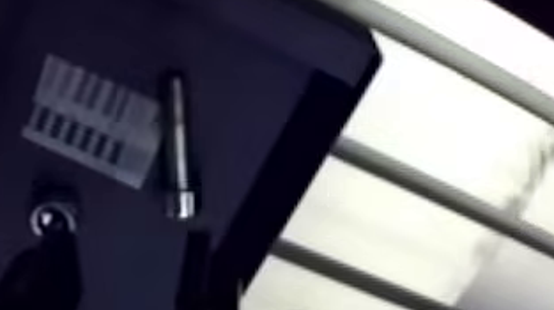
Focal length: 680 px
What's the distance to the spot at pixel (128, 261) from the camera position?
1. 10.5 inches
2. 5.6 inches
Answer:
1.
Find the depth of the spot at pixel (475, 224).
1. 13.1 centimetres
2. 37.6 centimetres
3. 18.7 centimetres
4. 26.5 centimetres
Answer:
4.
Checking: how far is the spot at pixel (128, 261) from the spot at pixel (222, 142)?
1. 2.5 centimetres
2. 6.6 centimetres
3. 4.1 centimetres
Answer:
2.
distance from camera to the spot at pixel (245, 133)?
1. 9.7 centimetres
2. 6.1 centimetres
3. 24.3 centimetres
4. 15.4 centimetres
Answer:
3.
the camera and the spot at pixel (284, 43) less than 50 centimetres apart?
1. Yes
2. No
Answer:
1.
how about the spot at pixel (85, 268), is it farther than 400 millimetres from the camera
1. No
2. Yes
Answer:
1.
